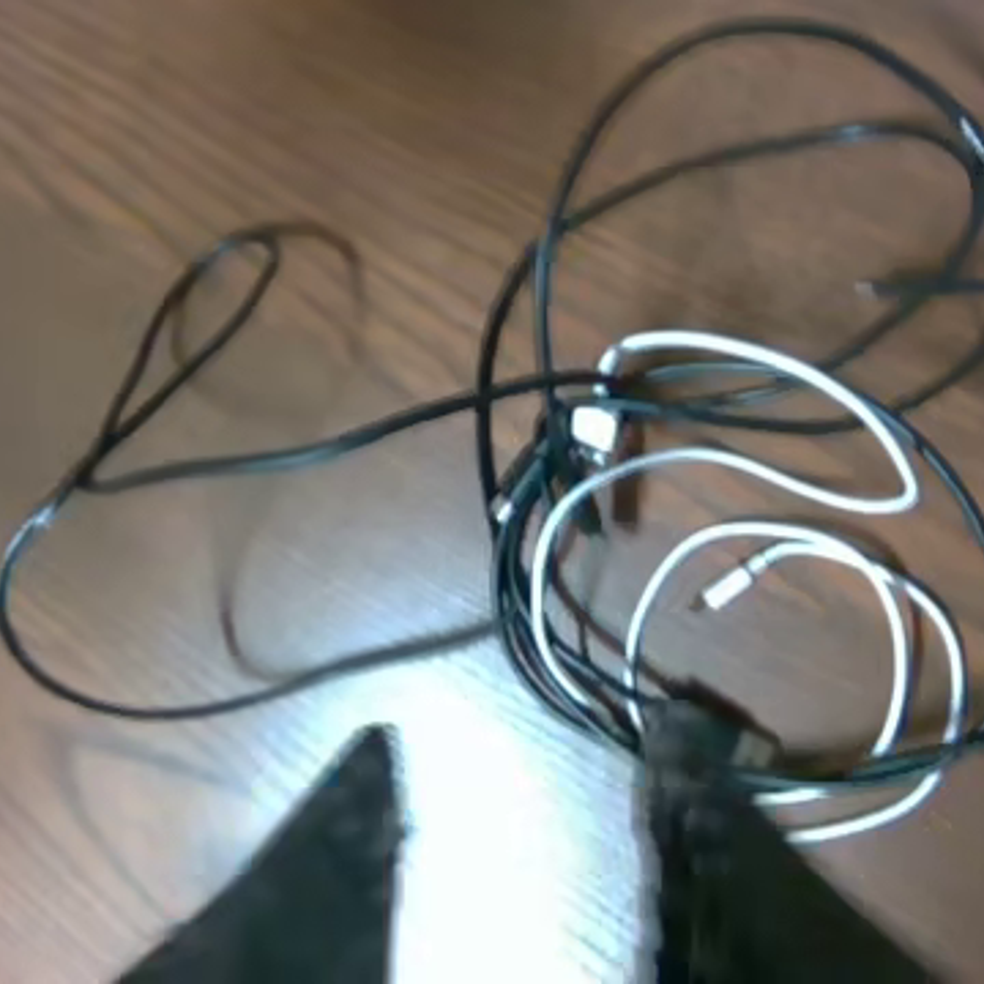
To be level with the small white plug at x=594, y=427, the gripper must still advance 0.235 m.
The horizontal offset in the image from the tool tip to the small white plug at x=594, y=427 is 0.031 m right.
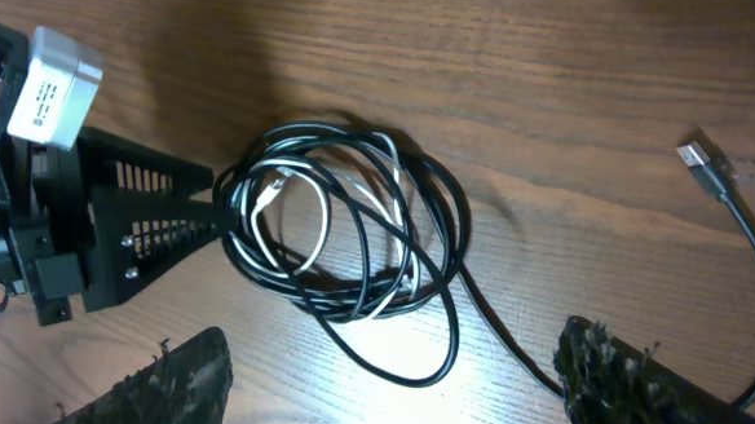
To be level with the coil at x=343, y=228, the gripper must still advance 0.186 m.
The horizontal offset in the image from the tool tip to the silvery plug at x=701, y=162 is 0.164 m right.
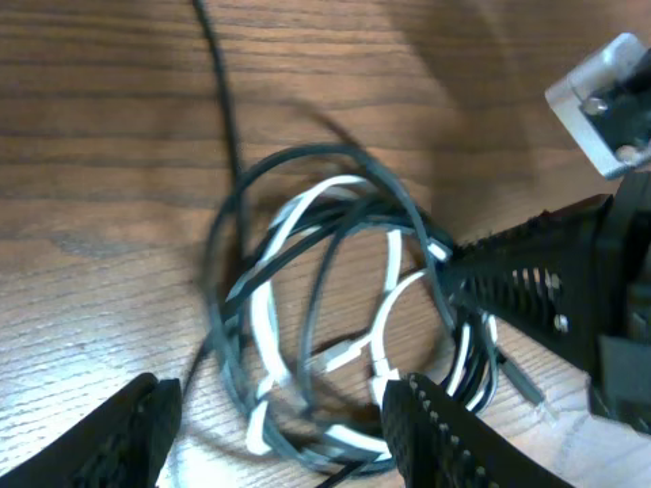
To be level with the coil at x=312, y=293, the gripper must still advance 0.112 m.
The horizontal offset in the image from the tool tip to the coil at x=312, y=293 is 0.015 m right.
